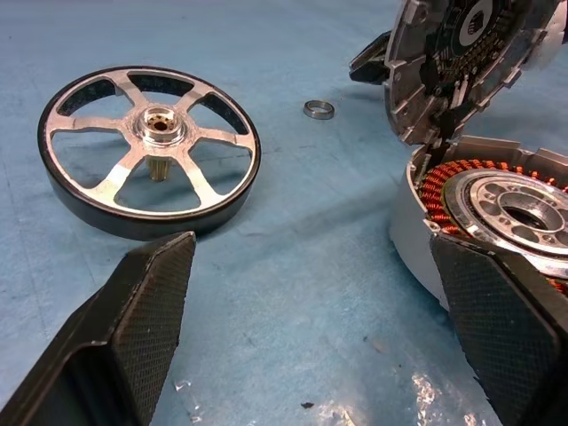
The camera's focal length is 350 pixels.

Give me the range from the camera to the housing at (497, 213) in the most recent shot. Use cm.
13.0 centimetres

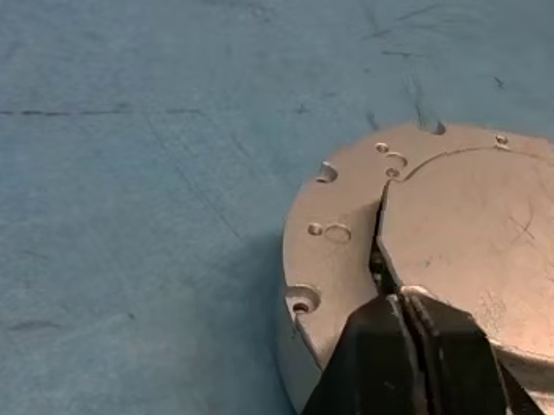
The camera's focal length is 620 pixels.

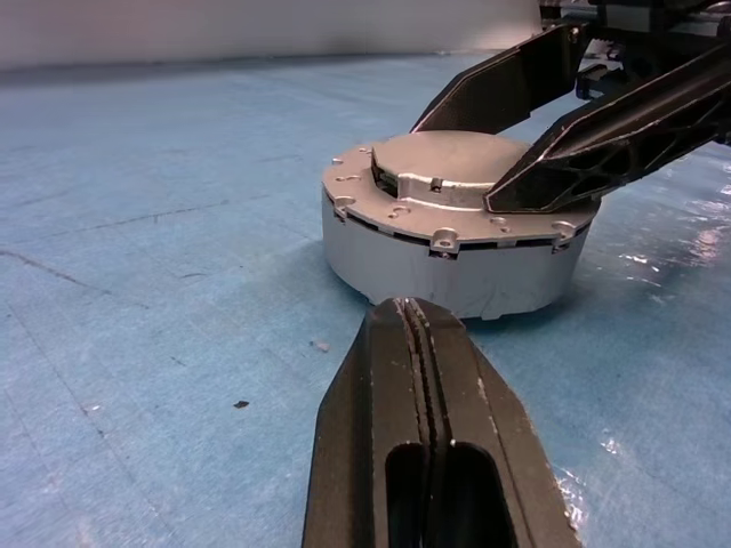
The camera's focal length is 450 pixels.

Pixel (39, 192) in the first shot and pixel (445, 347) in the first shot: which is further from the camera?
Pixel (39, 192) in the first shot

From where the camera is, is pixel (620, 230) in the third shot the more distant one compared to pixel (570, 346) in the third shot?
Yes

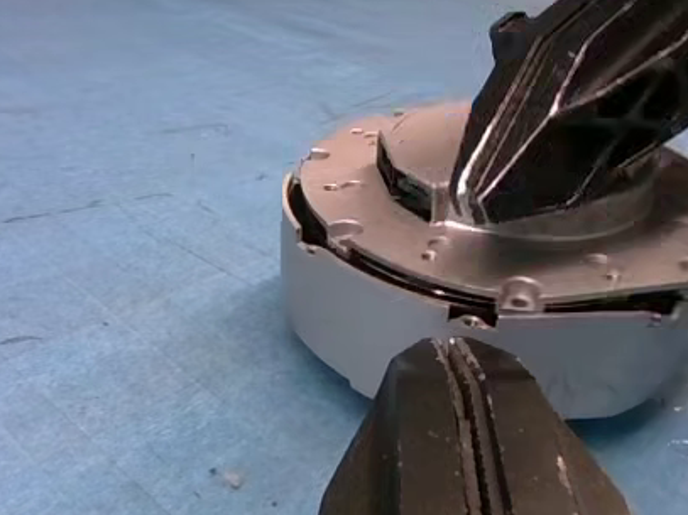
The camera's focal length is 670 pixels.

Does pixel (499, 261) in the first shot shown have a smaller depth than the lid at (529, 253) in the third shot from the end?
Yes

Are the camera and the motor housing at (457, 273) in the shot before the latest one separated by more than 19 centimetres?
No

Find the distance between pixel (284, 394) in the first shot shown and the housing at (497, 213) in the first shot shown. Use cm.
10.1 centimetres

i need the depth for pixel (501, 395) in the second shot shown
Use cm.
6.6 centimetres

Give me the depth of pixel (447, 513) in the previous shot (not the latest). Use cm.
6.3 centimetres

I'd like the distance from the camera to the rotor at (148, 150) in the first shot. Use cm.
13.4 centimetres

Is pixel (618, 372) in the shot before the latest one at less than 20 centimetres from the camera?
Yes

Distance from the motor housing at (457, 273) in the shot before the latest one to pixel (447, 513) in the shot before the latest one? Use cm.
7.4 centimetres

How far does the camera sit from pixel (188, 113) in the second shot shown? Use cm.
17.4 centimetres

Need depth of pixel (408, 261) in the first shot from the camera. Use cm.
13.1 centimetres

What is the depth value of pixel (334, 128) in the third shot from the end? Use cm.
19.4 centimetres

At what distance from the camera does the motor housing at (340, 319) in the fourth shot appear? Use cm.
13.0 centimetres

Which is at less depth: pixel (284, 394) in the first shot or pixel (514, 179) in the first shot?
Pixel (284, 394) in the first shot

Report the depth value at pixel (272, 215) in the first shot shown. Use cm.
15.4 centimetres

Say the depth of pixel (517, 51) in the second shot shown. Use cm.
28.3 centimetres

